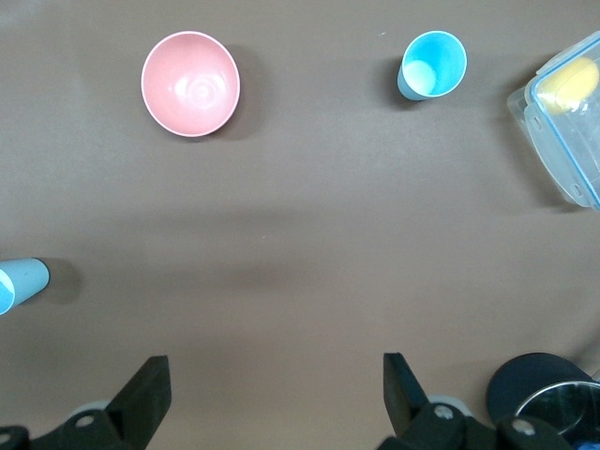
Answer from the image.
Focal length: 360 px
Q: From where this photo was taken, how far away is pixel (88, 231)? Reply in plain English.
A: From the viewpoint of this photo, pixel (88, 231) is 0.575 metres away.
Q: distance from camera to pixel (412, 232)? Reply in plain English.
A: The camera is separated from pixel (412, 232) by 0.548 metres.
Q: Please determine how far apart pixel (488, 338) and pixel (325, 300) are. Reply in plain English.
A: The Euclidean distance from pixel (488, 338) to pixel (325, 300) measures 0.265 metres.
Q: Range to pixel (84, 278)? Reply in plain English.
A: The camera sees pixel (84, 278) at a depth of 0.589 metres.
Q: What's the camera's distance to pixel (104, 141)? Reply in plain English.
A: The depth of pixel (104, 141) is 0.551 metres.
